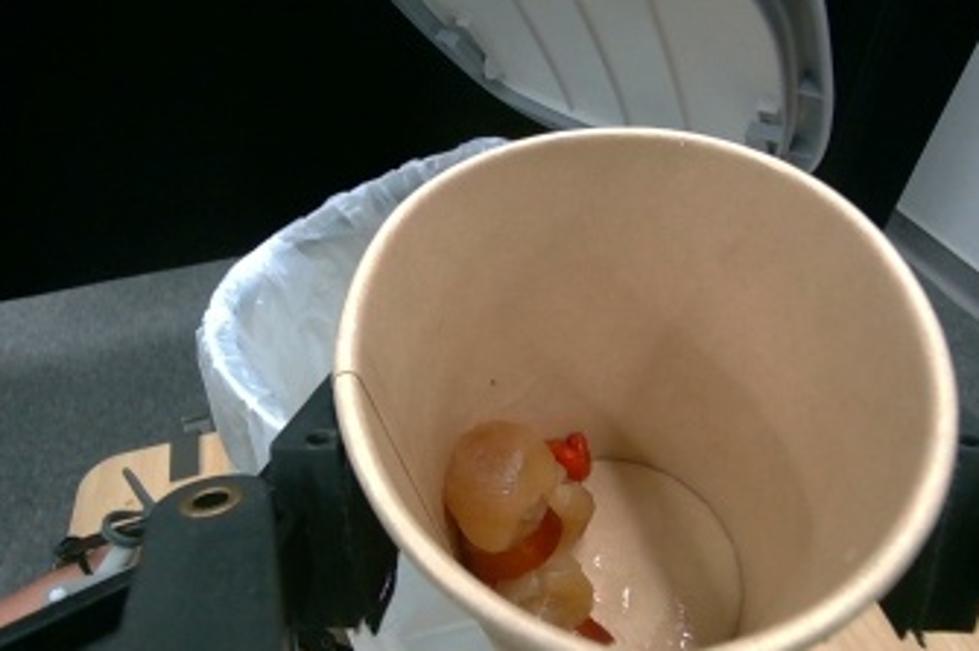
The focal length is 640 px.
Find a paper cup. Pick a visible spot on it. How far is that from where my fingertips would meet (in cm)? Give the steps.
Where the fingertips would meet: pixel (603, 381), depth ≈ 11.2 cm
Paper cup: pixel (644, 389), depth ≈ 15.4 cm
Ahead = object depth - fingertip depth = 15.4 - 11.2 = 4.2 cm
Right of the fingertips ≈ 1.3 cm
Down from the fingertips ≈ 0.5 cm
Distance = sqrt(ahead^2 + right^2 + down^2) = sqrt(4.2^2 + 1.3^2 + 0.5^2) = 4.4 cm
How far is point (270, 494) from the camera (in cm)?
6.6
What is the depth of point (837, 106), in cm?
133.6
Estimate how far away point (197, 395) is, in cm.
132.9
